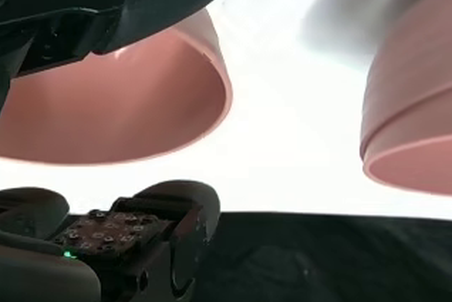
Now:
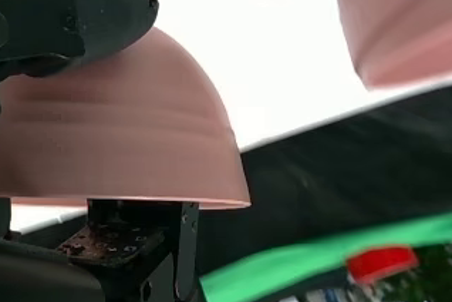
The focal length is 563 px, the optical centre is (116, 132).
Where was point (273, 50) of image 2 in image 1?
[305, 123]
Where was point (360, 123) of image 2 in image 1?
[381, 236]
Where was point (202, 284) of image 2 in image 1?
out of view
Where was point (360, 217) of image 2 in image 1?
out of view
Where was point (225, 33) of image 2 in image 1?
[262, 88]
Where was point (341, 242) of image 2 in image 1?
out of view
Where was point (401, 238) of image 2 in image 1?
out of view
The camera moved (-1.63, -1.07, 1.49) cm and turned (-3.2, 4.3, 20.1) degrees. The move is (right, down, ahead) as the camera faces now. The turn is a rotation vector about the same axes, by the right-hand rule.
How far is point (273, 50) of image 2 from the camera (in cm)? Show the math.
In image 1: (305, 123)
Lens distortion: small
Without the rotation = (305, 123) rotated by (3.2, -4.3, -20.1) degrees = (241, 36)
Disparity in x = 241 − 273 = -32 px
Pixels from centre = 241 − 116 = 125 px
Depth = (focal length × move right − pixels from centre × move ahead) / disparity = (563 × (-1.63) − 125 × 1.49) / (-32) = (-917.69 − 186.25) / (-32) = -1103.94 / (-32) = 34.5 cm
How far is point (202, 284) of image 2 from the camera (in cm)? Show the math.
In image 1: out of view, so can't triangulate
Depth by eye ≈ 76.5 cm
